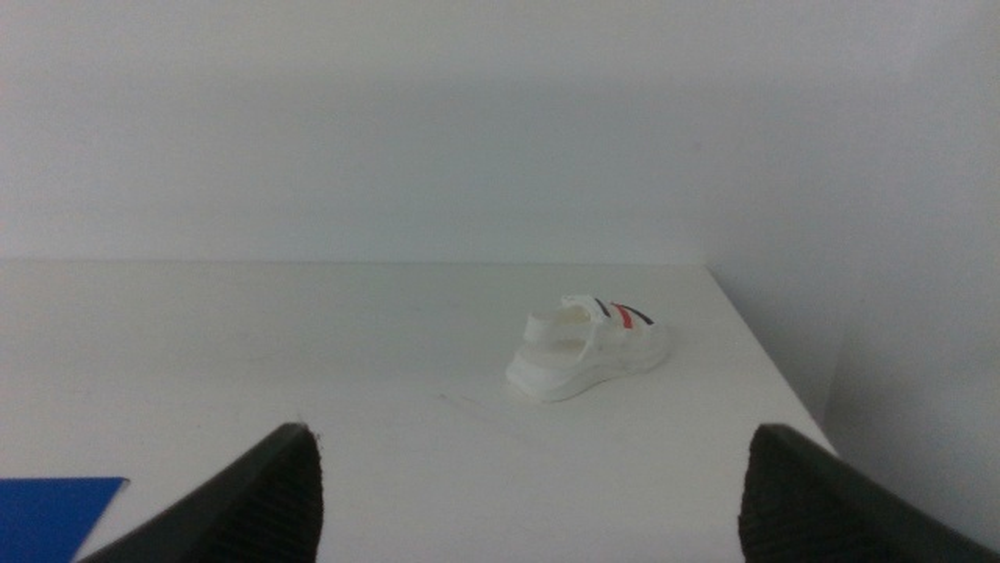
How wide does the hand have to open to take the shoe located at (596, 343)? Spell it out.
Six centimetres
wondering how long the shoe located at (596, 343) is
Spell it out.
Ten centimetres
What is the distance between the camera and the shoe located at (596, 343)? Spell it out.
Forty-six centimetres
